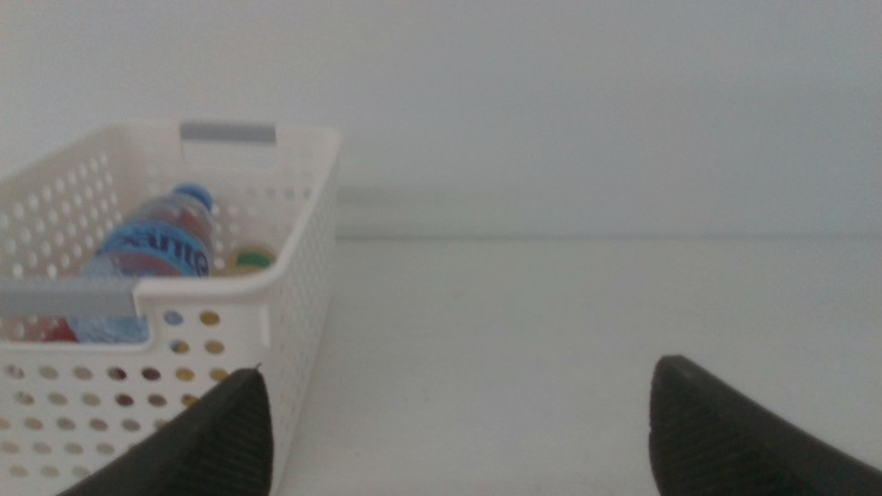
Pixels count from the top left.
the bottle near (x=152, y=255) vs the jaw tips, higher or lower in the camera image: higher
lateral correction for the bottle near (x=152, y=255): left
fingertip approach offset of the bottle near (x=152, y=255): 241 millimeters
